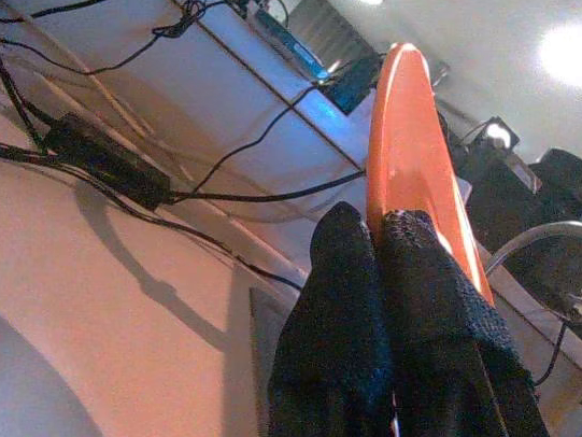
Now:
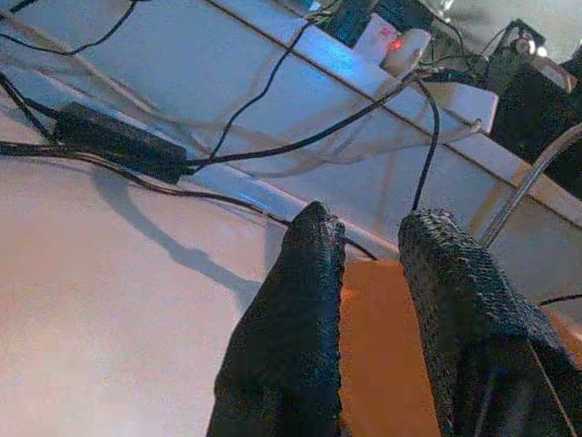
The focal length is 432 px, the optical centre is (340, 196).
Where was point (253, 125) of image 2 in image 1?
[242, 169]
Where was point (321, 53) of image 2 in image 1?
[320, 116]
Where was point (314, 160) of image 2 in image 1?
[292, 213]
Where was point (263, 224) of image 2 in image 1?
[230, 266]
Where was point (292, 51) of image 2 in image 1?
[293, 108]
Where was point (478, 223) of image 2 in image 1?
hidden
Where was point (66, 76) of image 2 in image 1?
[70, 87]
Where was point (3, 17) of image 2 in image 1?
[22, 20]
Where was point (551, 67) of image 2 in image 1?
[521, 166]
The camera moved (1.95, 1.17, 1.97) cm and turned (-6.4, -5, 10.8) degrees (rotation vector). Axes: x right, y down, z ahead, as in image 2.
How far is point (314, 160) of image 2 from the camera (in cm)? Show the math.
Match in image 1: (292, 213)
Lens distortion: small
Without the rotation = (292, 213) rotated by (6.4, 5, -10.8) degrees = (329, 170)
Parallax in x = 329 - 314 = 15 px
Pixels from centre = 329 - 340 = -11 px
Depth = (focal length * move right - pixels from centre * move ahead) / parallax = (432 * 1.95 - (-11) * 1.97) / 15 = (842.4 - (-21.67)) / 15 = 864.07 / 15 = 57.6 cm
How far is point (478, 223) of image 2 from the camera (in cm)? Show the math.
Match in image 1: hidden, so can't triangulate
Estimated depth ≈ 64.6 cm
